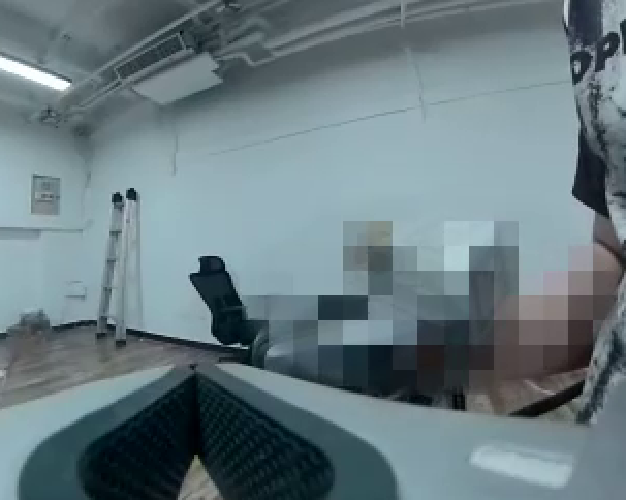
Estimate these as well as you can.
Q: Need the closer of point 451,166 and point 176,294 to the camera. Answer in a sentence.
A: Point 451,166 is nearer the lens.
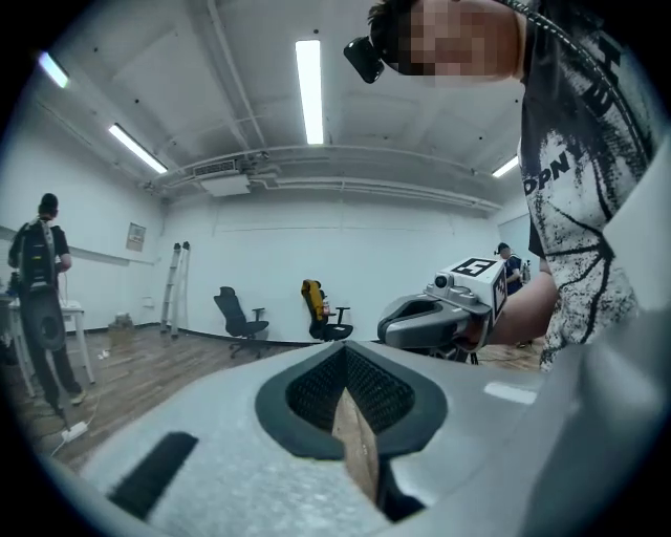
Q: Need the closer of point 219,148 and point 410,160 to the camera. Answer in a sentence.
A: Point 219,148 is nearer the lens.
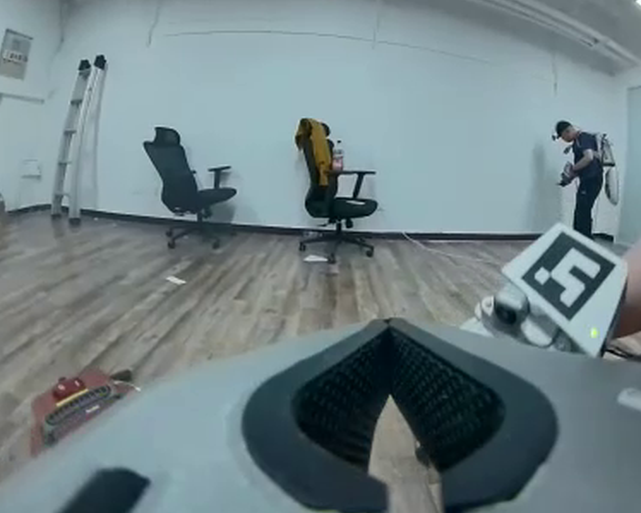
Q: Need the closer of point 264,79 and point 496,251 to the camera. Answer in a sentence.
A: Point 496,251 is nearer the lens.
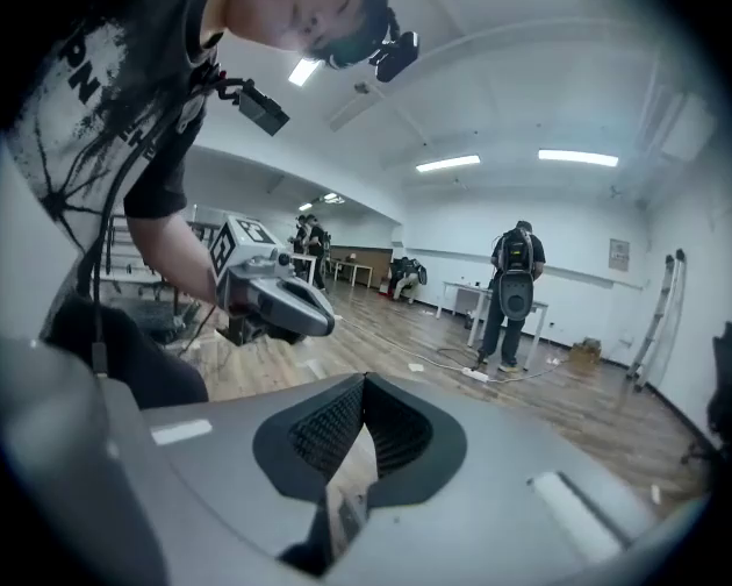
Q: Need the closer of point 456,224 and point 509,393 to the camera. Answer in a sentence.
A: Point 509,393 is nearer the lens.
